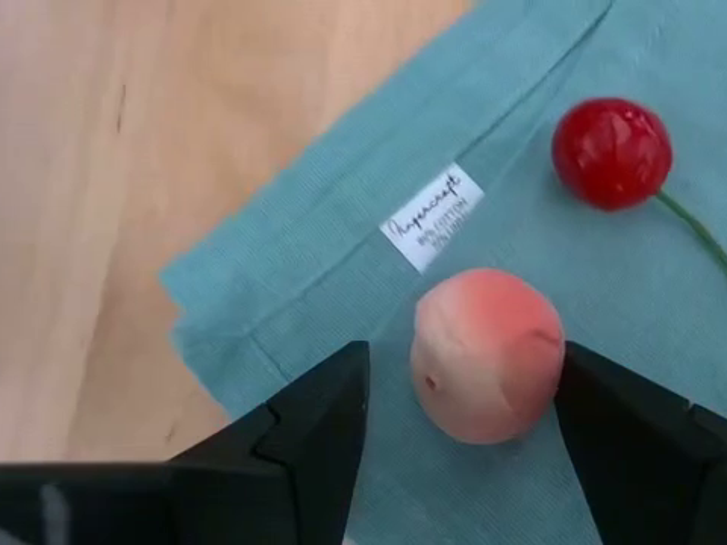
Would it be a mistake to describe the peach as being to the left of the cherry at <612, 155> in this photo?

No.

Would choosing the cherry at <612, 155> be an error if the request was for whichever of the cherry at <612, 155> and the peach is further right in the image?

No.

